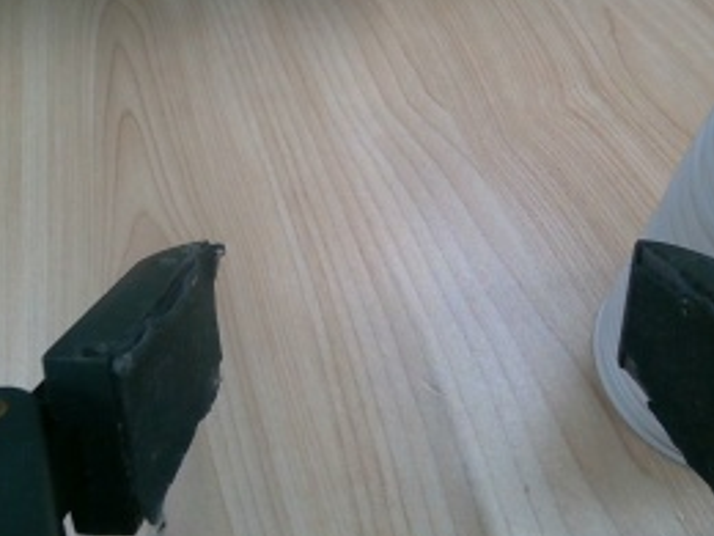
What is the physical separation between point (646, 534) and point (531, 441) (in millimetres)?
38

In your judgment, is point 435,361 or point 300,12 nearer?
point 435,361

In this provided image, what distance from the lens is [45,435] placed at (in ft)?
0.21

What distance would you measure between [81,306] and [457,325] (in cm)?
13.2

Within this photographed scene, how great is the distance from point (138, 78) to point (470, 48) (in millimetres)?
153

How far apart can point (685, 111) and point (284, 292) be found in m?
0.18

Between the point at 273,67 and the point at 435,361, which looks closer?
the point at 435,361

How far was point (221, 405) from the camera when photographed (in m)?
0.19

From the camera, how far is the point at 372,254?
215mm

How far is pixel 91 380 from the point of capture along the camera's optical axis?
66mm

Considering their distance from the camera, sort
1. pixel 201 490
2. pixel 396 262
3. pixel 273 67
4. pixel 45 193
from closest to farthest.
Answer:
pixel 201 490 < pixel 396 262 < pixel 45 193 < pixel 273 67

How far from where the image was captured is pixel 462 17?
0.913 ft

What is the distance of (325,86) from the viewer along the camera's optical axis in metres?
0.26

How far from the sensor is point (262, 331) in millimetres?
203

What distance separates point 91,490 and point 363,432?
0.12 m

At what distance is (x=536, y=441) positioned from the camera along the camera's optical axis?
0.18 metres

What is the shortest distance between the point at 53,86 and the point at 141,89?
0.04 metres

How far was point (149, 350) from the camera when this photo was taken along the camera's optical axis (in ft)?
0.24

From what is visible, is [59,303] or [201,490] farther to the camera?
[59,303]

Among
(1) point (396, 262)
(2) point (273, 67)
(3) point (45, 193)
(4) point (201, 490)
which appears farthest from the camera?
(2) point (273, 67)

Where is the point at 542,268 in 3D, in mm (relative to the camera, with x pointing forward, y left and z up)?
(206, -64, 0)

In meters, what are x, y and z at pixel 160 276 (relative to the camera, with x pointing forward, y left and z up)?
(0.087, 0.028, -0.001)

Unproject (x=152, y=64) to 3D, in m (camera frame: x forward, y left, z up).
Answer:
(0.279, 0.096, 0.096)
